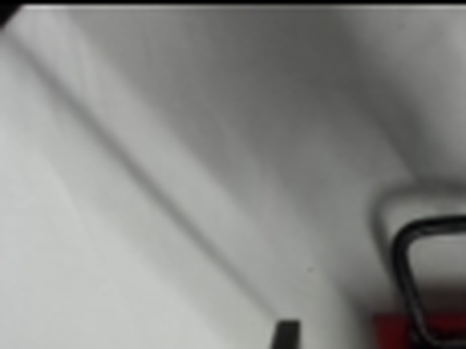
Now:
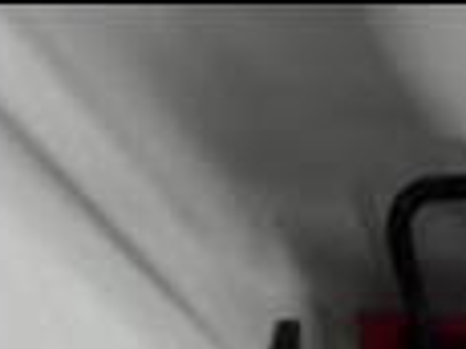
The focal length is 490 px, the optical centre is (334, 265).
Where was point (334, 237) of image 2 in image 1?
[354, 259]
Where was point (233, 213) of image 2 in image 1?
[279, 246]
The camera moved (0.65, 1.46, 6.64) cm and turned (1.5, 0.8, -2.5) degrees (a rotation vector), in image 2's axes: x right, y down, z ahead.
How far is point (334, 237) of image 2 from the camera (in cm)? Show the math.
In image 1: (354, 259)
Lens distortion: small
Corrected for the turn = (354, 259) rotated by (-1.5, -0.8, 2.5) degrees = (347, 273)
Disparity in y = 273 − 237 = 36 px
Pixels from centre = 273 − 265 = 8 px
Depth = (focal length × move down − pixels from centre × move ahead) ÷ disparity = (490 × 1.46 − 8 × 6.64) ÷ 36 = (715.4 − 53.12) ÷ 36 = 662.28 ÷ 36 = 18.4 cm
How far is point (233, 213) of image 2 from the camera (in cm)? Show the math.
In image 1: (279, 246)
Lens distortion: small
Corrected for the turn = (279, 246) rotated by (-1.5, -0.8, 2.5) degrees = (273, 256)
Disparity in y = 256 − 213 = 43 px
Pixels from centre = 256 − 265 = -9 px
Depth = (focal length × move down − pixels from centre × move ahead) ÷ disparity = (490 × 1.46 − (-9) × 6.64) ÷ 43 = (715.4 − (-59.76)) ÷ 43 = 775.16 ÷ 43 = 18.0 cm
